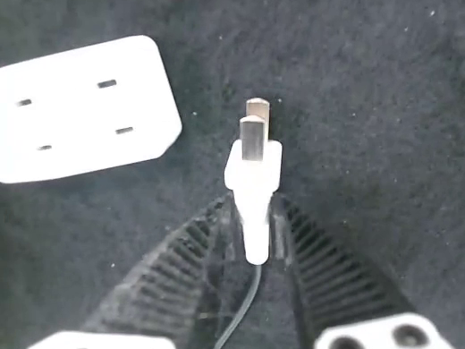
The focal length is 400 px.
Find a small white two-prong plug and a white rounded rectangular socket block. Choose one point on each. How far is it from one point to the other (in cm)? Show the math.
Small white two-prong plug: at (254, 181), depth ≈ 11.5 cm
White rounded rectangular socket block: at (81, 108), depth ≈ 9.8 cm
Difference in the image plane ≈ 4.5 cm
Depth difference = 11.5 − 9.8 = 1.7 cm
Total distance = √(difference in the image plane² + depth difference²) = √(4.5² + 1.7²) = 4.8 cm
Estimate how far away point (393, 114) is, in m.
0.12
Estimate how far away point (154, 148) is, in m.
0.10
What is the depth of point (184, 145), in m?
0.12
